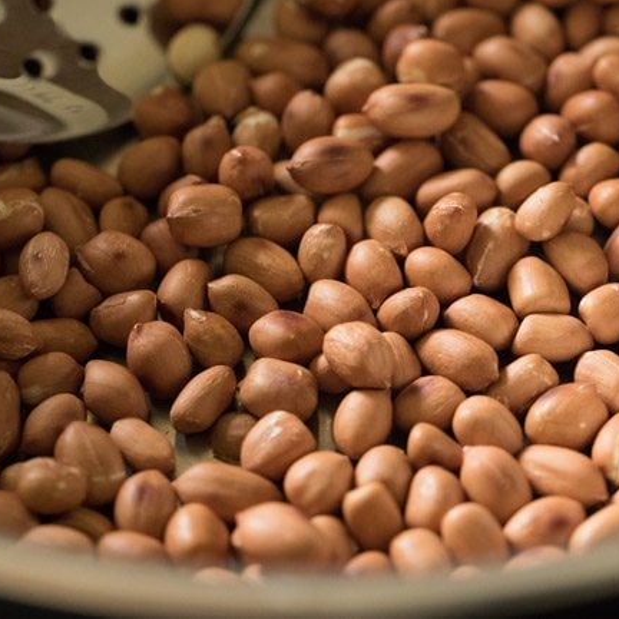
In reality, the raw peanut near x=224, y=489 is 7 millimeters wide.
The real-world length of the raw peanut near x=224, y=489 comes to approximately 15 millimeters.
